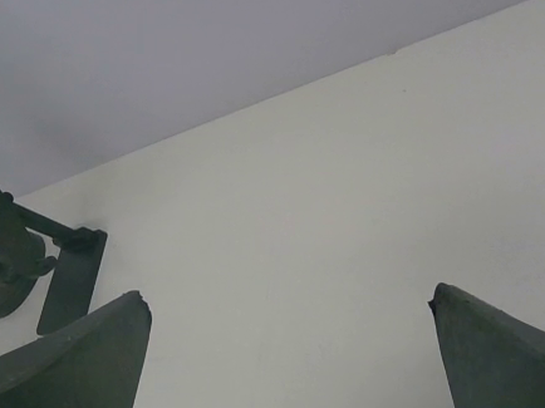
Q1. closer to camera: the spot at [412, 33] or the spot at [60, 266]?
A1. the spot at [412, 33]

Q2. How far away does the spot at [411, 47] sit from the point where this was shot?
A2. 42.8 centimetres

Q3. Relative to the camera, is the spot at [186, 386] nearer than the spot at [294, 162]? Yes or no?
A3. yes

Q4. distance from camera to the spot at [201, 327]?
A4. 40.2 centimetres

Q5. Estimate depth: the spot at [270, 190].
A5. 43.6 centimetres

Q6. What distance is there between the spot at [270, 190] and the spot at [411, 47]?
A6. 17.4 centimetres

